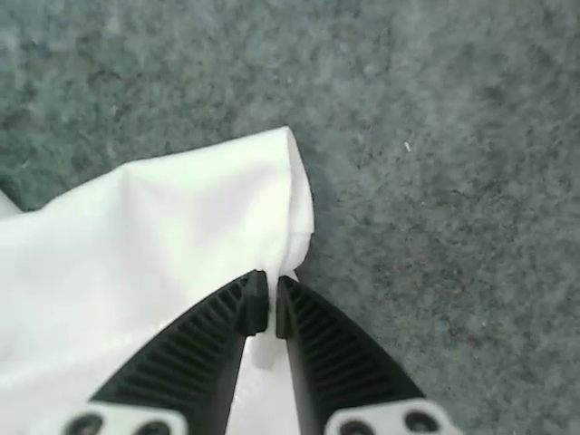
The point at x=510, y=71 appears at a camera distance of 12.0 centimetres.
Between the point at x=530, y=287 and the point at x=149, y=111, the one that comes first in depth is the point at x=149, y=111.
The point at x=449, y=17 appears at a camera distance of 11.4 centimetres.
